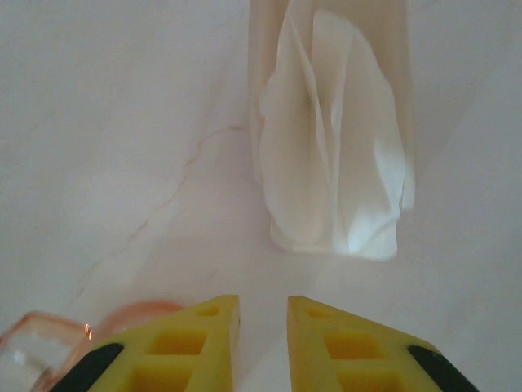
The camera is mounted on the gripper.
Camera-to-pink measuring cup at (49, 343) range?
166 millimetres
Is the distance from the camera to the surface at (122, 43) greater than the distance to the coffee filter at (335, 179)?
yes
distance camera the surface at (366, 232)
168 millimetres
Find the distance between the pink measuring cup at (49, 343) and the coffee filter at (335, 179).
168 millimetres
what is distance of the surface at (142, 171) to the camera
237 millimetres
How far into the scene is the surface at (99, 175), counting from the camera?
238 millimetres
